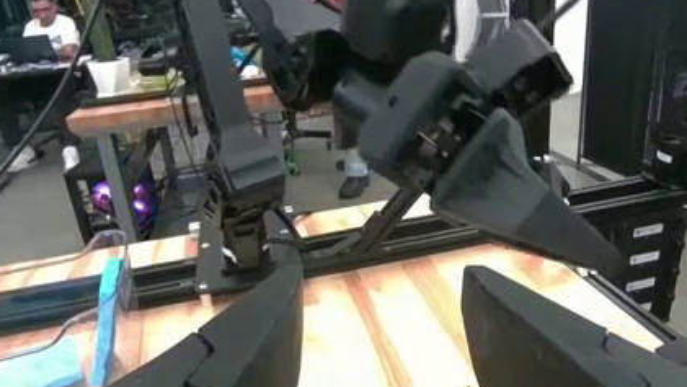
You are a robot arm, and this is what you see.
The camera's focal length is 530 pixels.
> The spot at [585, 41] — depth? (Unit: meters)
About 2.871 m
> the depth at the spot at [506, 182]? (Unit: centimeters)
About 25.3 cm
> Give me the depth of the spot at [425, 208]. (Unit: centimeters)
About 75.2 cm
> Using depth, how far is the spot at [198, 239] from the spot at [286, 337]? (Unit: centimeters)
About 64.8 cm
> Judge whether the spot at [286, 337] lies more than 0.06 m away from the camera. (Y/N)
Y
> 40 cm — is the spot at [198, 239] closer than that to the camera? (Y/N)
N
